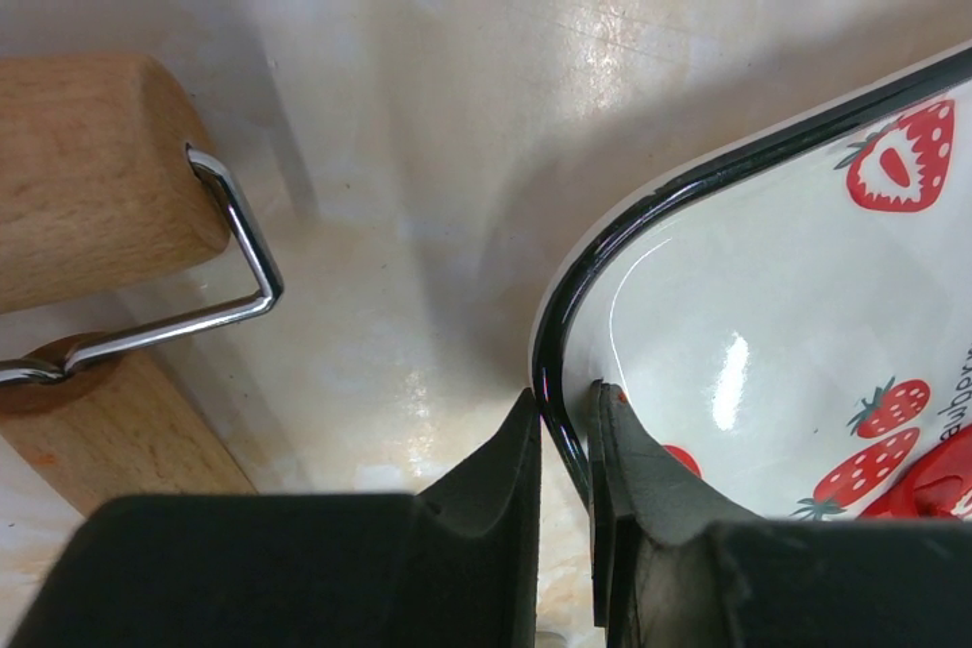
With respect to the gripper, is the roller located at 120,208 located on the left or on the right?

Left.

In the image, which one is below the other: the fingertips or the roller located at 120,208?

The fingertips.

